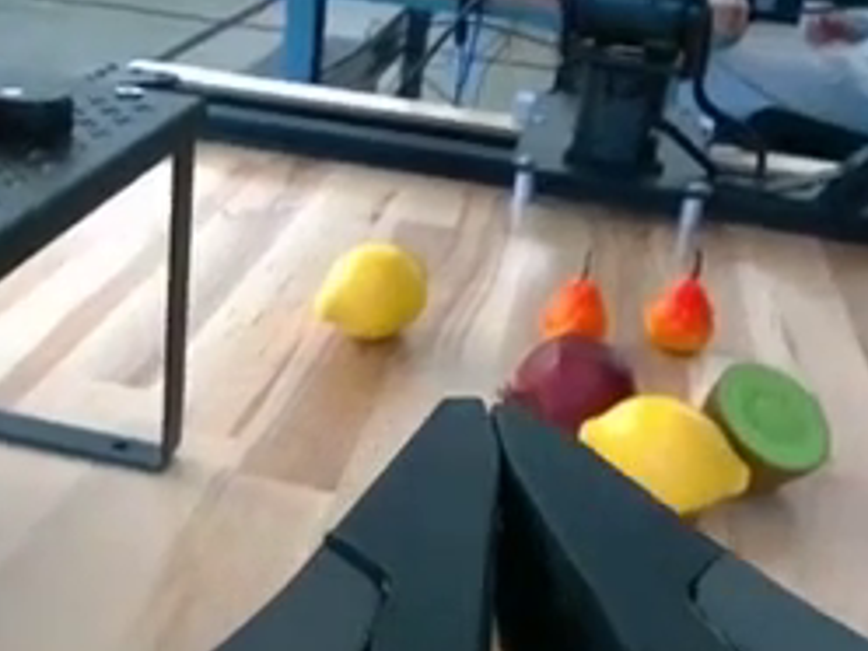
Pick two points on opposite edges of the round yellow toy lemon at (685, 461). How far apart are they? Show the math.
Physical size ≈ 5.2 cm
Opposite edges: (613, 407), (731, 495)
Apparent size = √((731 - 613)² + (495 - 407)²) = 147 px
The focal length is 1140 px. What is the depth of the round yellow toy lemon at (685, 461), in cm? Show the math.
Distance = focal length · physical size / apparent size = 1140 · 5.2 / 147 = 40.3 cm
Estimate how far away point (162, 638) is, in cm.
33.9
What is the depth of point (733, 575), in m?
0.071
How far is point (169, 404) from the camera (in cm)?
41.1
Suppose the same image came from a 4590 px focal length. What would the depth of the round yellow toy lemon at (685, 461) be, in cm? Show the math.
Distance = focal length · physical size / apparent size = 4590 · 5.2 / 147 = 162.4 cm
